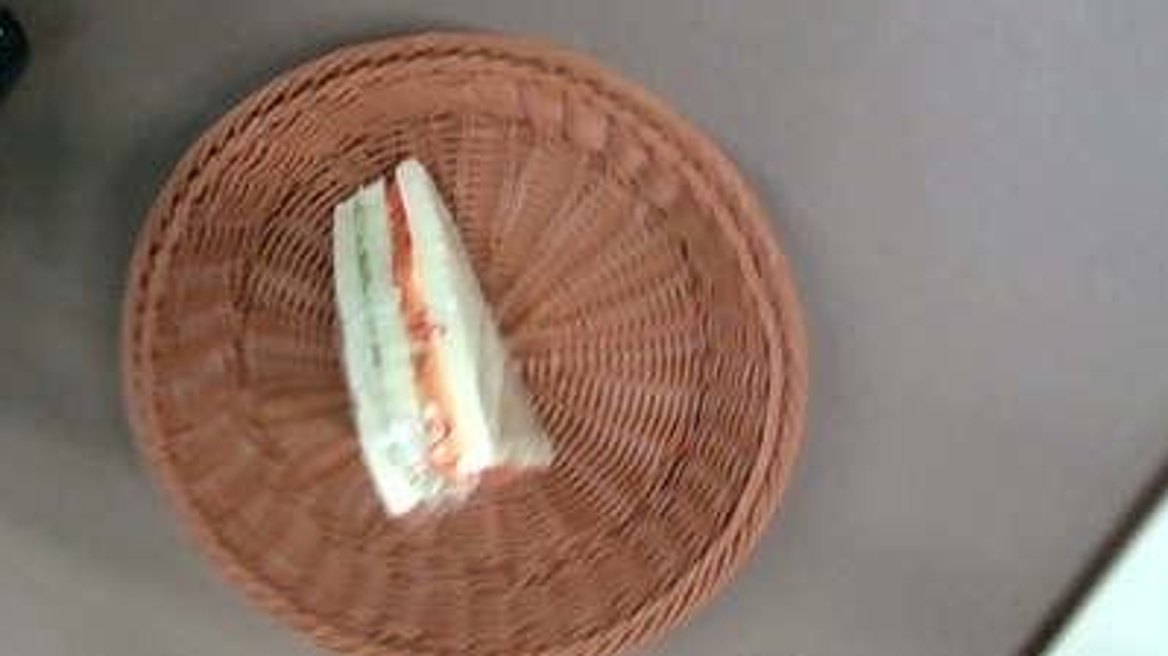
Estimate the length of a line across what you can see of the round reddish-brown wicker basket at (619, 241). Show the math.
Real span ~ 29.2 cm
Opposite edges: (124, 358), (806, 358)
Span in the image = 806 - 124 = 682 px
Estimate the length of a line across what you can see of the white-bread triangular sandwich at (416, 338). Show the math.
Real span ~ 6.2 cm
Opposite edges: (345, 370), (487, 307)
Span in the image = sqrt((487 - 345)**2 + (370 - 307)**2) = 155 px
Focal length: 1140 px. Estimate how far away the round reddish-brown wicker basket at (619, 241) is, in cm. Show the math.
Distance = focal length * real span / span in the image = 1140 * 29.2 / 682 = 48.8 cm
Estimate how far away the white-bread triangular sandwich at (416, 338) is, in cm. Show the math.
Distance = focal length * real span / span in the image = 1140 * 6.2 / 155 = 45.6 cm
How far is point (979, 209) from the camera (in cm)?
50.4
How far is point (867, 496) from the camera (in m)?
0.548
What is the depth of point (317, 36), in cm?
49.9
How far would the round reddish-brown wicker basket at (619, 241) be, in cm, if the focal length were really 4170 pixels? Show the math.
Distance = focal length * real span / span in the image = 4170 * 29.2 / 682 = 178.5 cm
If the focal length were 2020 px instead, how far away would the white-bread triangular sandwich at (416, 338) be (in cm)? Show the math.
Distance = focal length * real span / span in the image = 2020 * 6.2 / 155 = 80.8 cm
